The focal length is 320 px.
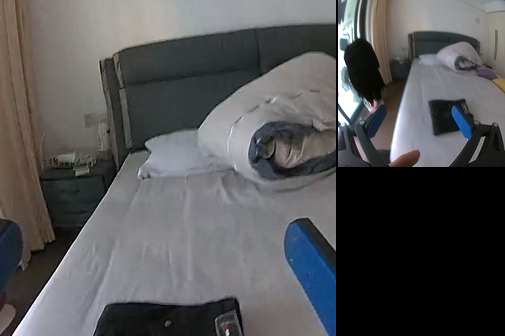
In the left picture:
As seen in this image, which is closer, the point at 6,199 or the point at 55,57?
the point at 6,199

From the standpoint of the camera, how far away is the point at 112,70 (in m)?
2.024

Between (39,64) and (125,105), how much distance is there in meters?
0.743

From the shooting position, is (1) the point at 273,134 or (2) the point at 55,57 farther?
(2) the point at 55,57

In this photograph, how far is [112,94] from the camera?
204.4cm

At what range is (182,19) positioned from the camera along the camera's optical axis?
198.5cm

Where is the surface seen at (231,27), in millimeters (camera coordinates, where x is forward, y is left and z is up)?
(1991, -439, 935)

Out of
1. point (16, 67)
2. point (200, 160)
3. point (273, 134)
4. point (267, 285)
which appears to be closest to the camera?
point (267, 285)

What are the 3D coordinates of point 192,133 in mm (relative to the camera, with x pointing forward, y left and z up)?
(1734, -132, 189)

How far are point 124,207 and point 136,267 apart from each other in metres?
0.415

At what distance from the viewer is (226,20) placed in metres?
1.976

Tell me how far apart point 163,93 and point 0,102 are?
1021 mm

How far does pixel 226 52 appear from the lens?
1929 mm

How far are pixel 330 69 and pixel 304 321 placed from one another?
1.236 meters

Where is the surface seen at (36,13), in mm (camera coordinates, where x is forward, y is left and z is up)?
(2005, 964, 1115)

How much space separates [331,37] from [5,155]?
7.356ft

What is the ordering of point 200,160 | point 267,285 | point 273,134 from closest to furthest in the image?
point 267,285 → point 273,134 → point 200,160

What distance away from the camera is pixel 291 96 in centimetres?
117.7

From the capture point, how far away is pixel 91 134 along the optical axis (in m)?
2.230

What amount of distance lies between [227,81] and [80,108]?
3.398ft

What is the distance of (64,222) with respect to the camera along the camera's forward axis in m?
2.046

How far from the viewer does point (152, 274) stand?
2.439 ft
